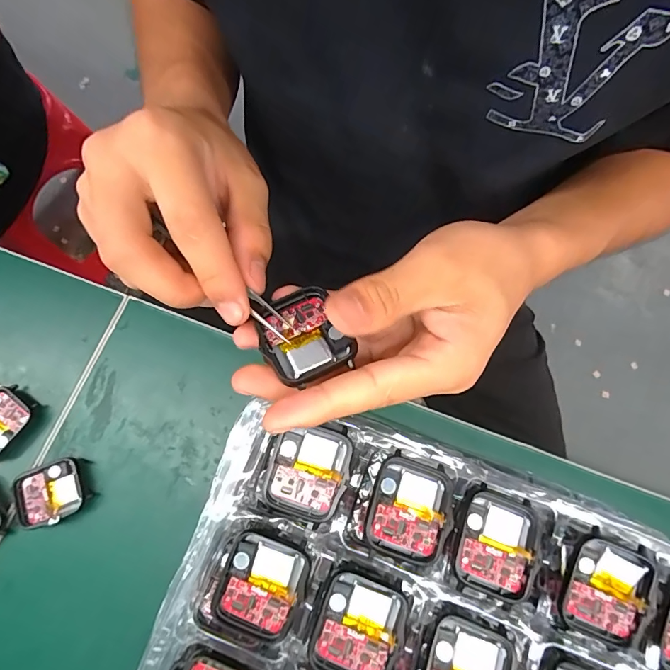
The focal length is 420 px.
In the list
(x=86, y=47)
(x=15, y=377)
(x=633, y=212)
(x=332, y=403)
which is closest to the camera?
(x=332, y=403)

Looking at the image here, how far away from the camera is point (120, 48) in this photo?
4.824ft

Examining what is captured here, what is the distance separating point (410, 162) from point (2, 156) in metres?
0.62

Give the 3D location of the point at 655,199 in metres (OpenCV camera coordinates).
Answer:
(0.215, -0.091, 0.281)

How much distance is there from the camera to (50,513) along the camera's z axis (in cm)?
27.4

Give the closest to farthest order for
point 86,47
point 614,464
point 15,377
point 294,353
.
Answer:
point 294,353 → point 15,377 → point 614,464 → point 86,47

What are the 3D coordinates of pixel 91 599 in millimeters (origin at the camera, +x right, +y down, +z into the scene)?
(-155, 168, 266)

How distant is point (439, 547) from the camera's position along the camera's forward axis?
0.633ft

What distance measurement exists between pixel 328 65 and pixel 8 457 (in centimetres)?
33.9

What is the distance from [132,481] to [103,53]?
1.68 m

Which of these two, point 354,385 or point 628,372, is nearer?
point 354,385

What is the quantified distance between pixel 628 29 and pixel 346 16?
14.0cm

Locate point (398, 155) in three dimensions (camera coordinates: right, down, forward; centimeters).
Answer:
(4.7, -13.2, 30.8)

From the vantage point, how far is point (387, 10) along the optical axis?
0.741ft

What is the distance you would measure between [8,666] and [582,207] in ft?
1.47

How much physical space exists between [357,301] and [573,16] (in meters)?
0.17

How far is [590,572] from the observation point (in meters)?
0.20

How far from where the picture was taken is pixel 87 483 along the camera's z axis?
0.28 metres

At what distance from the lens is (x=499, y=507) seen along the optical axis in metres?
0.21

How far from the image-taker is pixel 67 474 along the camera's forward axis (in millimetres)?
280

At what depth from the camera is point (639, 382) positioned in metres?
1.03

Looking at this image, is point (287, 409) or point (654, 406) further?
point (654, 406)
